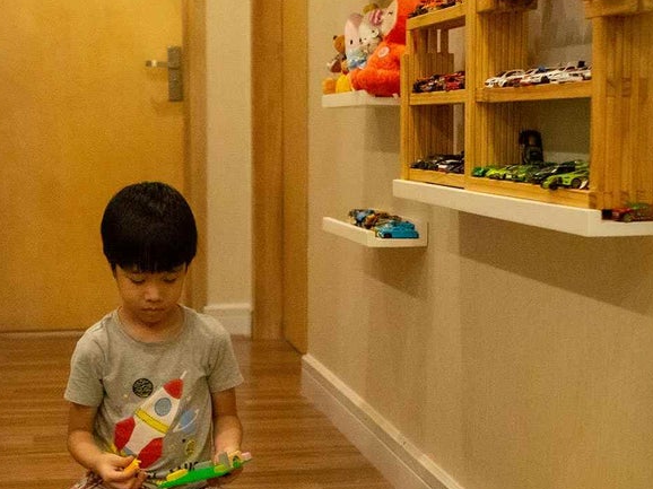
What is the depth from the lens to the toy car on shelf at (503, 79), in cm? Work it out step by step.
Opposite edges: (485, 79), (524, 78)
Real span parallel to the image plane ≈ 4.8 cm
Span in pixels = √((524 − 485)² + (79 − 78)²) = 39 px
Focal length ≈ 1140 px
Distance from the camera = focal length × real span ÷ span in pixels = 1140 × 4.8 ÷ 39 = 140.3 cm
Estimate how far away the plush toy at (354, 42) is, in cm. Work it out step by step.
Opposite edges: (353, 13), (357, 67)
Real span parallel to the image plane ≈ 10.2 cm
Span in pixels = √((357 − 353)² + (67 − 13)²) = 54 px
Distance from the camera = focal length × real span ÷ span in pixels = 1140 × 10.2 ÷ 54 = 215.3 cm
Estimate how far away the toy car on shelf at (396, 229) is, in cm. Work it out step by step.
Opposite edges: (373, 229), (417, 229)
Real span parallel to the image plane ≈ 7.6 cm
Span in pixels = 417 − 373 = 44 px
Distance from the camera = focal length × real span ÷ span in pixels = 1140 × 7.6 ÷ 44 = 196.9 cm
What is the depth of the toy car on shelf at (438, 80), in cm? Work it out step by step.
Opposite edges: (412, 86), (465, 79)
Real span parallel to the image plane ≈ 8.0 cm
Span in pixels = √((465 − 412)² + (86 − 79)²) = 53 px
Distance from the camera = focal length × real span ÷ span in pixels = 1140 × 8.0 ÷ 53 = 172.1 cm
